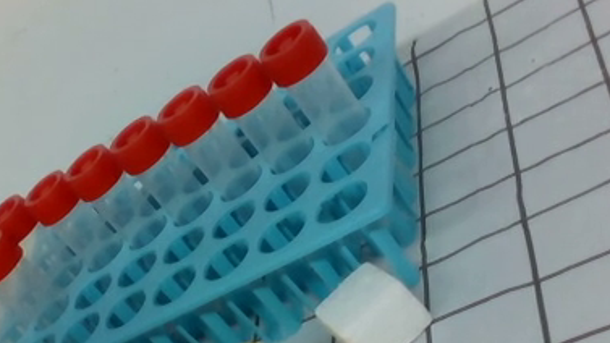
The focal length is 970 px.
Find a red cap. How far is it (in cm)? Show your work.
Location: (295, 50)
Edges: (267, 72), (320, 34)
Size in pixels = √((320 − 267)² + (72 − 34)²) = 65 px
Physical size ≈ 2.8 cm
Distance from the camera = focal length × physical size ÷ size in pixels = 970 × 2.8 ÷ 65 = 41.8 cm
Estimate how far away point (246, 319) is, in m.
0.458
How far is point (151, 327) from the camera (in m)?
0.450
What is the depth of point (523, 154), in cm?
44.1
